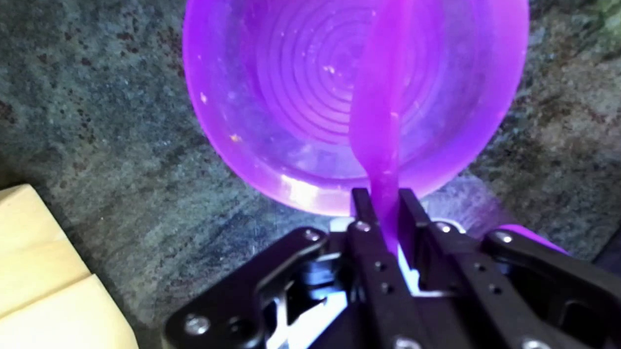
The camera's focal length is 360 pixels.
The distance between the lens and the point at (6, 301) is 22 cm.
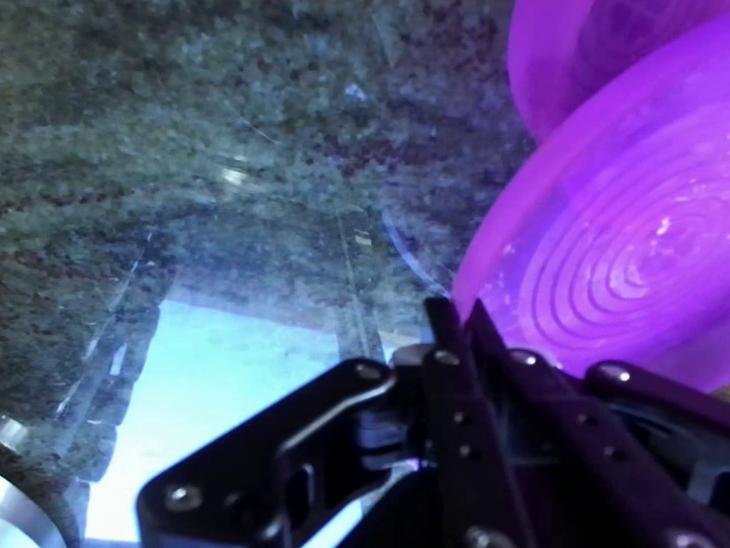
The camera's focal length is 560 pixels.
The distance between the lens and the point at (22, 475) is 27 cm.
